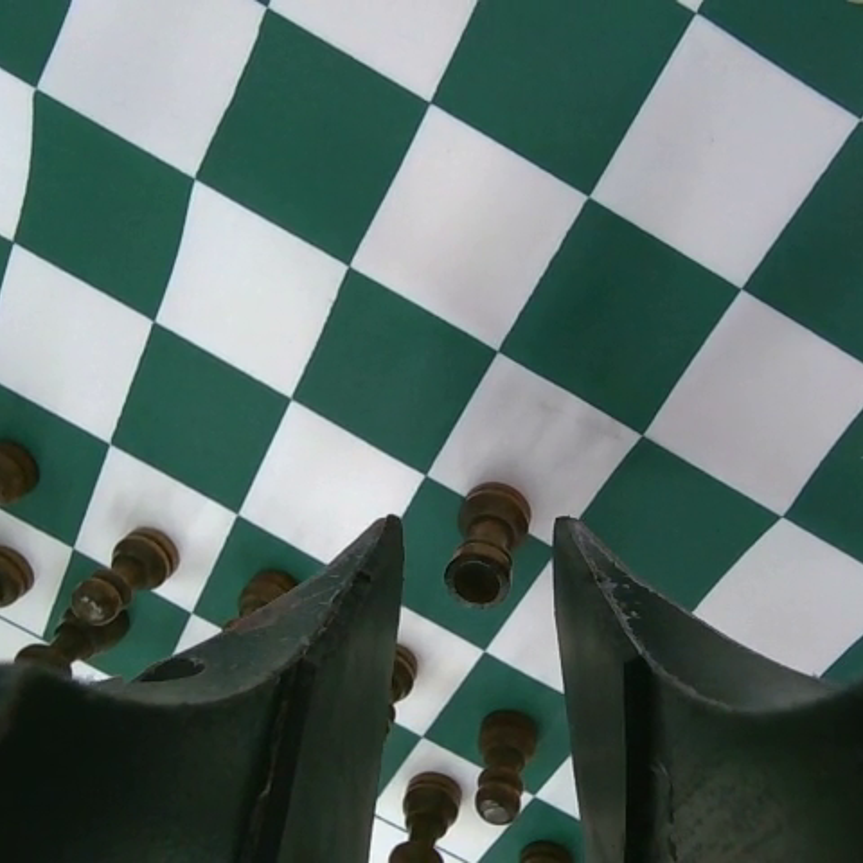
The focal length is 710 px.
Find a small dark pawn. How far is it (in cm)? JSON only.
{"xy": [506, 729], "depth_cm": 18.9}
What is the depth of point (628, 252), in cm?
14.5
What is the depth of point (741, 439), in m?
0.156
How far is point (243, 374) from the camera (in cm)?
16.8
